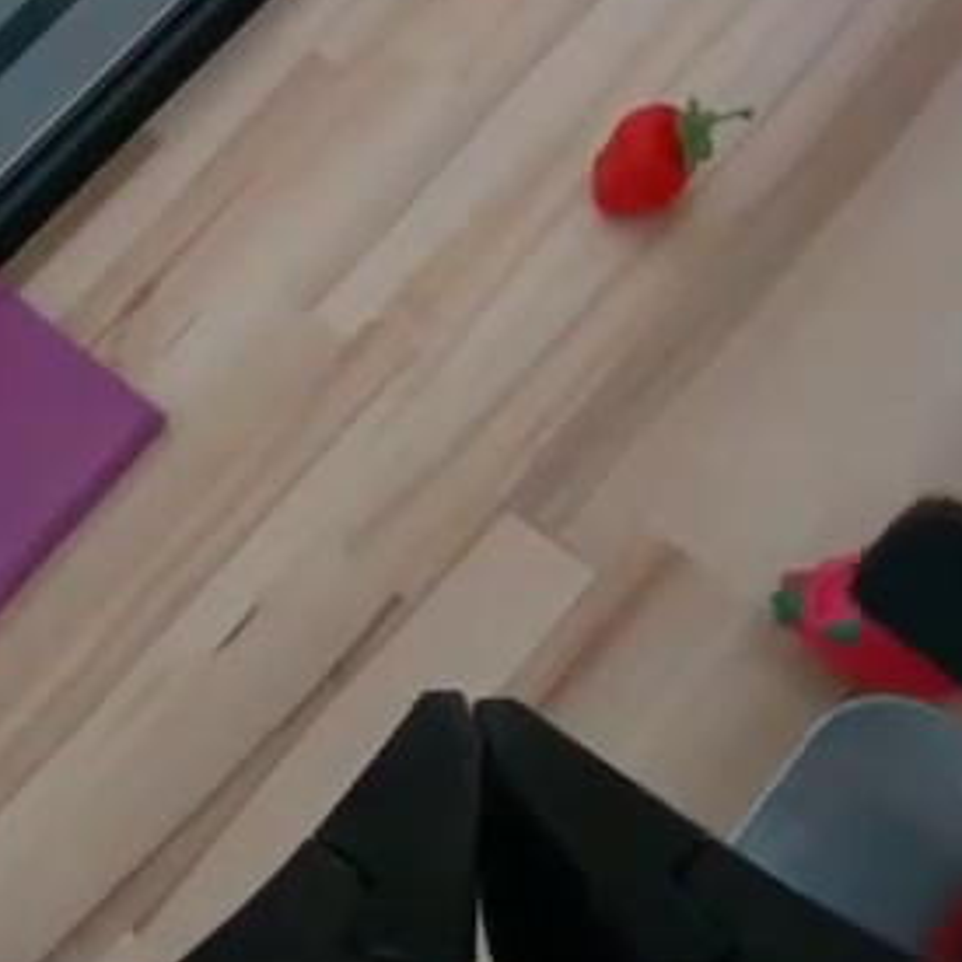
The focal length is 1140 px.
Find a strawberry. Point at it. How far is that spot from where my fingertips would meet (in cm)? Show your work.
Where the fingertips would meet: pixel (470, 757), depth: about 11.0 cm
Strawberry: pixel (655, 148), depth: about 43.2 cm
Ahead = object depth - fingertip depth = 43.2 - 11.0 = 32.2 cm
Right of the fingertips: about 10.1 cm
Down from the fingertips: about -17.6 cm
Total distance = sqrt(ahead^2 + right^2 + down^2) = sqrt(32.2^2 + 10.1^2 + (-17.6)^2) = 38.1 cm
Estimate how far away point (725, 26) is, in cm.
48.4
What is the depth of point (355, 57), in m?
0.509
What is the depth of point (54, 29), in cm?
171.8
